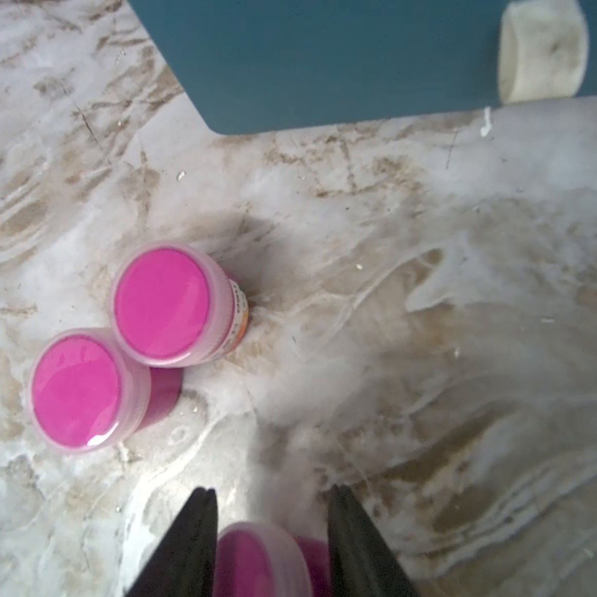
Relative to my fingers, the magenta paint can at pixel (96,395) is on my left.
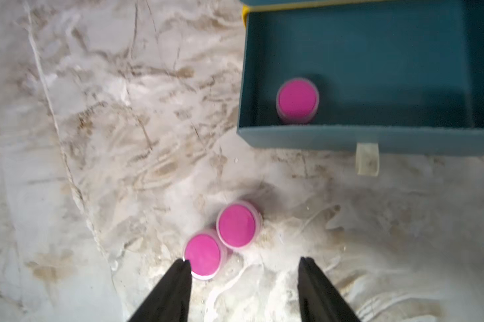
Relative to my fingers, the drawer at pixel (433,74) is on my right.
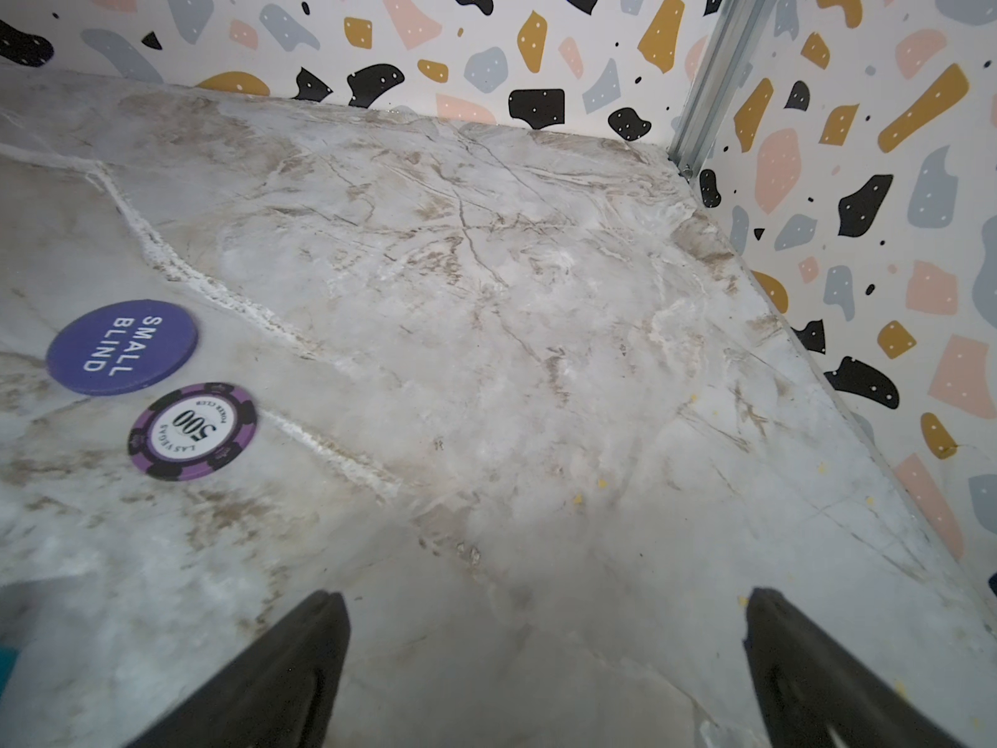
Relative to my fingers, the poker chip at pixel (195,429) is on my left.
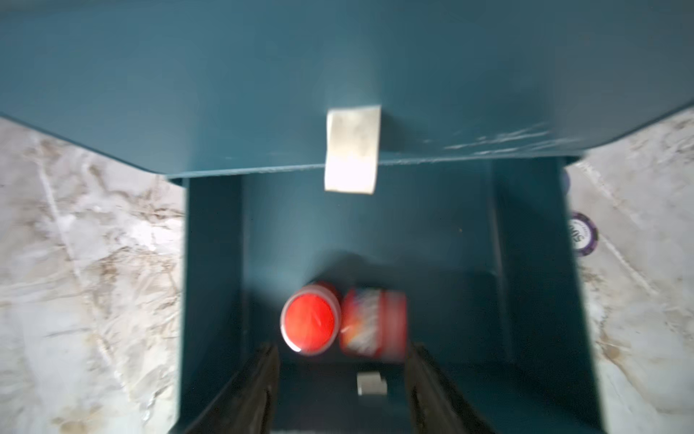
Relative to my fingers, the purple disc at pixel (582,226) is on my right.
